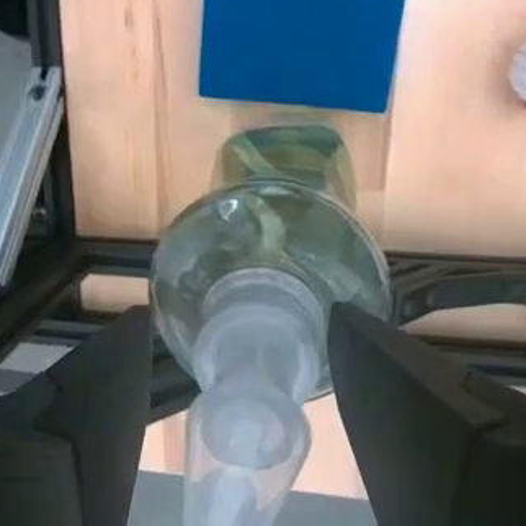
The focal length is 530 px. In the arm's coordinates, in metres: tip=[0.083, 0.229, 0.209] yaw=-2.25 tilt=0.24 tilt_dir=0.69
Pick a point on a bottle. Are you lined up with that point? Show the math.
Bottle: at (267, 250)
Spot straight below the gripper: (246, 325)
Offset right in the picture ~ 0.002 m
Offset up in the picture ~ 0.008 m
Picture right, in the arm's axes = (cos(yaw), sin(yaw)) = (cos(-2.25), sin(-2.25)) = (-0.628, -0.778)
Picture up, in the arm's axes = (-sin(yaw), cos(yaw)) = (0.778, -0.628)
Move = offset right * picture right + offset up * picture up = 0.002 * (-0.628, -0.778) + 0.008 * (0.778, -0.628) = (0.005, -0.007) m
Goal = tip + move = (0.083, 0.229) + (0.005, -0.007) = (0.088, 0.222) m
Length of the move = sqrt(0.005**2 + (-0.007)**2) = 0.009 m
Lined up (within 0.02 m)? 0.009 < 0.02, so yes
